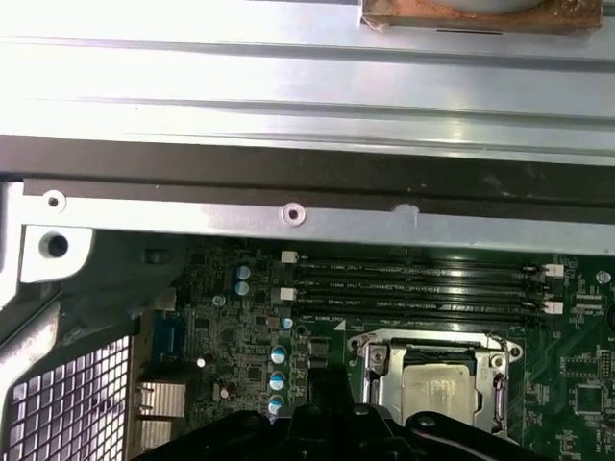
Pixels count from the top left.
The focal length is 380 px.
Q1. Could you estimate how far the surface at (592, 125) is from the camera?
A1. 25.5 centimetres

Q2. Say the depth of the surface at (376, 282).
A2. 22.3 centimetres

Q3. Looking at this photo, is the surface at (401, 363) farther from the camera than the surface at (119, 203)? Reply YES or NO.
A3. YES

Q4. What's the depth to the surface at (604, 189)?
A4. 7.6 centimetres

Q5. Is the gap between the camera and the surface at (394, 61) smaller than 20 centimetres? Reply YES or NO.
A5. NO

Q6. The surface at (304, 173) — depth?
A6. 7.7 centimetres

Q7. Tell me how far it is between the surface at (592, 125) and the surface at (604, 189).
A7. 23.2 centimetres

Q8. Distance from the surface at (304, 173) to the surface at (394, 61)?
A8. 21.3 centimetres

